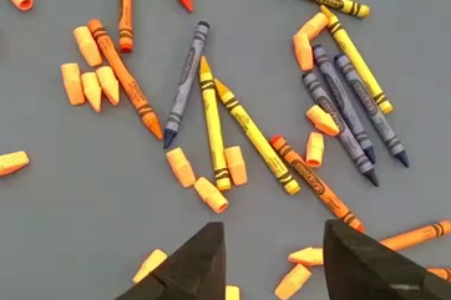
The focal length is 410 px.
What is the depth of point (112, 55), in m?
0.262
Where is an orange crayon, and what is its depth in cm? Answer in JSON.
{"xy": [127, 80], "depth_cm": 26.1}
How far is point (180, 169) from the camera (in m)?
0.254
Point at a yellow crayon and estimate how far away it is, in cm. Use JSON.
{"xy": [338, 30], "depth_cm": 29.0}
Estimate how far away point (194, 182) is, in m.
0.259
